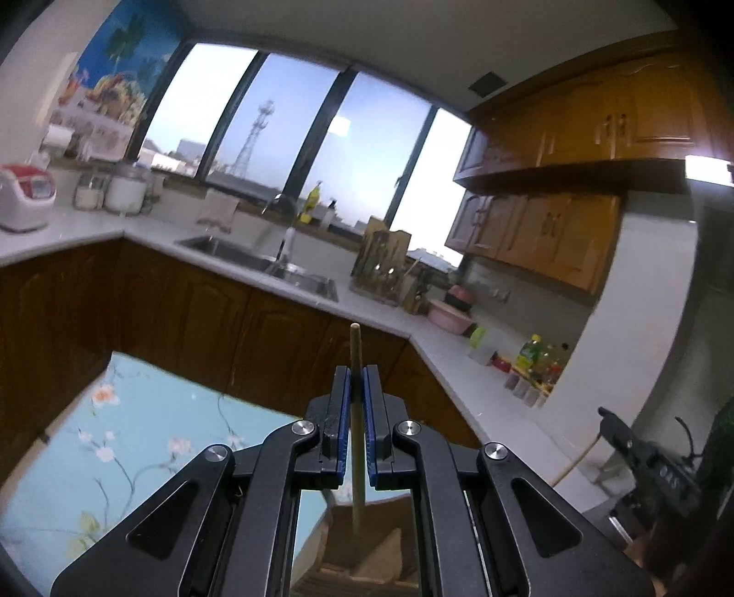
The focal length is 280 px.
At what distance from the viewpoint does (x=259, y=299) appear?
1.12 metres

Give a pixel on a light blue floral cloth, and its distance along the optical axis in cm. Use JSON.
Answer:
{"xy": [138, 436], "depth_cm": 28.6}

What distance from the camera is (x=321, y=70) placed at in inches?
58.34

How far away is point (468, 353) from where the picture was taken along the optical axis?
128.3 centimetres

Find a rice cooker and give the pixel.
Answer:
(23, 198)

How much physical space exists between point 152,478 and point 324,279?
1.37 m

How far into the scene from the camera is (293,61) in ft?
4.70

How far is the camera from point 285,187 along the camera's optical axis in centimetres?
167.7

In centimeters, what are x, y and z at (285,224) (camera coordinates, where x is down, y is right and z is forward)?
(-44.9, -39.8, 158.0)

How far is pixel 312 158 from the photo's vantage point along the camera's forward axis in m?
1.66

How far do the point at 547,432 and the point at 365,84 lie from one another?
2.20 m

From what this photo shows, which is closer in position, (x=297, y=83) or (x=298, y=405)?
(x=298, y=405)

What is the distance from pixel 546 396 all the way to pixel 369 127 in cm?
182.9

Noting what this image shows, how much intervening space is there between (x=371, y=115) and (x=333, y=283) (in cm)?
119.1

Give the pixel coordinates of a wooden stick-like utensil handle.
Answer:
[356,349]

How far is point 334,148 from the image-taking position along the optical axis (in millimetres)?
1664

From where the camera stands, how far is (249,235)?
1563 mm

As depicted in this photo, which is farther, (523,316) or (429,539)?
(523,316)

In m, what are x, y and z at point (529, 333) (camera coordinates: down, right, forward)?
(0.154, 0.864, 1.196)

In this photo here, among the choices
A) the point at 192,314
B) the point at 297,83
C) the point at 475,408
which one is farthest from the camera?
the point at 297,83

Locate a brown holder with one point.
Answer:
[349,542]
